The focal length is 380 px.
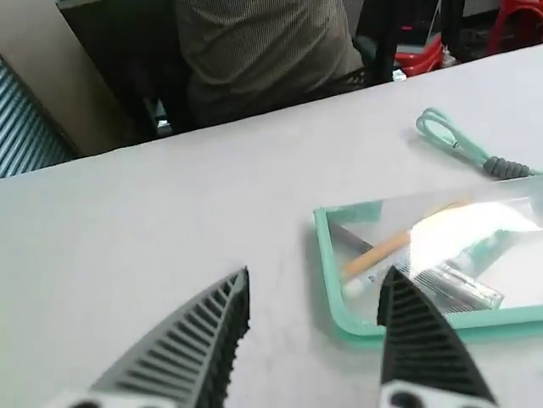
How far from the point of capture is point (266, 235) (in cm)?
31.9

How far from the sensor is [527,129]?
35.7cm

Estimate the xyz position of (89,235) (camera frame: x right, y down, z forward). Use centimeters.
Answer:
(-15.4, 3.3, 34.3)

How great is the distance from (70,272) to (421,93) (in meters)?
0.381

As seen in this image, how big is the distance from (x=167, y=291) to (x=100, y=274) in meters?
0.062

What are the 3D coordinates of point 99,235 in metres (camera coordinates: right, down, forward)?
(-0.144, 0.033, 0.341)

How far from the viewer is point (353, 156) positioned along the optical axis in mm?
361

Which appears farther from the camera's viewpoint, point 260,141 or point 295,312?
point 260,141

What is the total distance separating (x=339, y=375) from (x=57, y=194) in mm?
308

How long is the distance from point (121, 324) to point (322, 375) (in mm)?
150

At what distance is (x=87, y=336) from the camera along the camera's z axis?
0.943 feet

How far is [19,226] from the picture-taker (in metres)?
0.363

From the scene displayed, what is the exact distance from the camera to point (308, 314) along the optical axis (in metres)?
0.274

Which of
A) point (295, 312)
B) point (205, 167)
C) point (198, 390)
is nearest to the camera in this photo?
point (198, 390)

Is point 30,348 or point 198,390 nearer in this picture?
point 198,390

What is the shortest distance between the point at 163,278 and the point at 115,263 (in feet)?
0.151

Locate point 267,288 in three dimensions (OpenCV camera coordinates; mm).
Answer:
(3, 68, 289)

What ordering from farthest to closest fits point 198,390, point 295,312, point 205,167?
point 205,167, point 295,312, point 198,390

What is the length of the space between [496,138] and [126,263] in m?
0.345

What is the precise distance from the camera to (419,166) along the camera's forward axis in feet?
1.139

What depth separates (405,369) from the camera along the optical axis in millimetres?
85

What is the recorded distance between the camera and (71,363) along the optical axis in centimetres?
27.7
